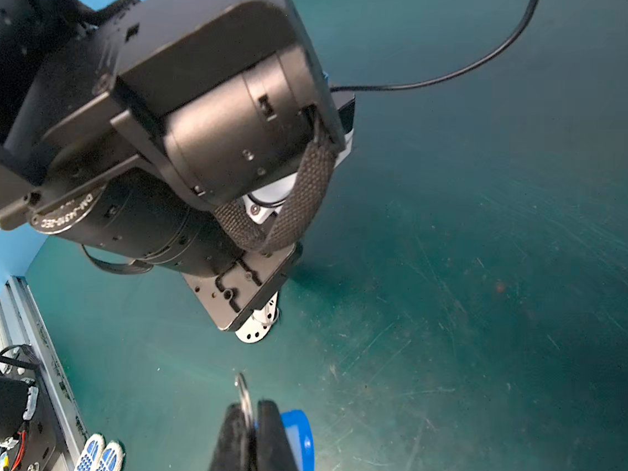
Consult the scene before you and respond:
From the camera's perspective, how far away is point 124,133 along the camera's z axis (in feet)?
0.38

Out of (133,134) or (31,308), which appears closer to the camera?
(133,134)

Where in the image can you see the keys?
(296, 436)

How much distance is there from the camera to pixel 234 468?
0.236 ft

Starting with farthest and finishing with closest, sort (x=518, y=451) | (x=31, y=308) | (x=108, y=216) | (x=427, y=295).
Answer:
(x=31, y=308) > (x=427, y=295) > (x=518, y=451) > (x=108, y=216)

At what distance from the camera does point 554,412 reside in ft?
0.70

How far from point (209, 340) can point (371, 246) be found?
0.532 feet

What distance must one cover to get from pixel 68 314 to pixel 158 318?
0.20 meters

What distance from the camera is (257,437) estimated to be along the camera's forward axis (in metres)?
0.08

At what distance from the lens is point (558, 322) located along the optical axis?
22.6 centimetres

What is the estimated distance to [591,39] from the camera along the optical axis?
28.0 cm

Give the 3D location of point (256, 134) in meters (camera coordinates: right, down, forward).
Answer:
(-0.021, -0.034, 0.128)

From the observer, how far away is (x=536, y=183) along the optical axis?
25.9 cm

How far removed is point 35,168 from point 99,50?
0.04m

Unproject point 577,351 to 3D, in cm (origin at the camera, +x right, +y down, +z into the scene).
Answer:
(12.8, 5.3, 21.9)

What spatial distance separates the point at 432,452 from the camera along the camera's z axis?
22.8 cm

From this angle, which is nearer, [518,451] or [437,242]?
[518,451]

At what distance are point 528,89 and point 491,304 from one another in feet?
0.48
